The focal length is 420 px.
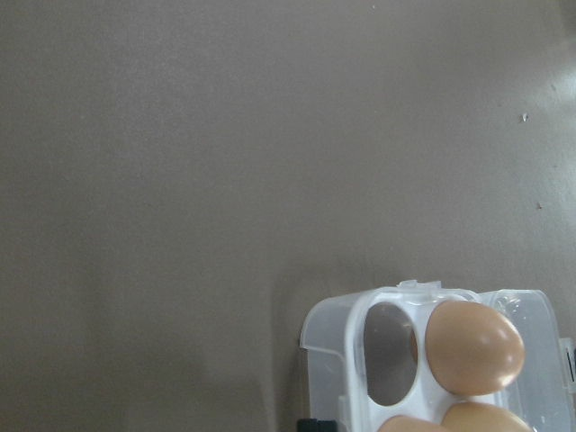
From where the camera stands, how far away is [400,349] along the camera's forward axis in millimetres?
214

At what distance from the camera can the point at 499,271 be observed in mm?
313

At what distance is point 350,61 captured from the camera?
259mm

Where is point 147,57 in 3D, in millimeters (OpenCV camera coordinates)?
(-59, -67, 175)

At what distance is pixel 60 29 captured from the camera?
6.11 inches

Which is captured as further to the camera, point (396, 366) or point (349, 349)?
point (396, 366)

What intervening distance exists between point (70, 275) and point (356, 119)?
17.7cm

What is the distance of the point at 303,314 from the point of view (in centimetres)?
19.3

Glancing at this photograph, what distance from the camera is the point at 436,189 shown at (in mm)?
285

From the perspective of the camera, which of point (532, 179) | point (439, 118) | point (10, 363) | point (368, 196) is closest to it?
point (10, 363)

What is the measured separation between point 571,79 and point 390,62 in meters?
0.40

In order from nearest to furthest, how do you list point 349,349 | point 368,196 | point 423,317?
point 349,349, point 423,317, point 368,196

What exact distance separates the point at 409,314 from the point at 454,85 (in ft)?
0.73

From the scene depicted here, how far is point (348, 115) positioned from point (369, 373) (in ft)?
0.47

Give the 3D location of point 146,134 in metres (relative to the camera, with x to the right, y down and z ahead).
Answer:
(-0.057, -0.033, 0.167)

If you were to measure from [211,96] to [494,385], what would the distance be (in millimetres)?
178

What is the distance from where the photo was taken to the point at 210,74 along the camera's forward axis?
192 mm

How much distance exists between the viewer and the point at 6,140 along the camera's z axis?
0.14 metres

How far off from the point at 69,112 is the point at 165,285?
7.1 cm

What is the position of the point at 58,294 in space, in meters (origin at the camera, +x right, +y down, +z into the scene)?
(-0.075, 0.025, 0.136)

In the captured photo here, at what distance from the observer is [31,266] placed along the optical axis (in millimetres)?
133

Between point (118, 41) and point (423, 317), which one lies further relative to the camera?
point (423, 317)
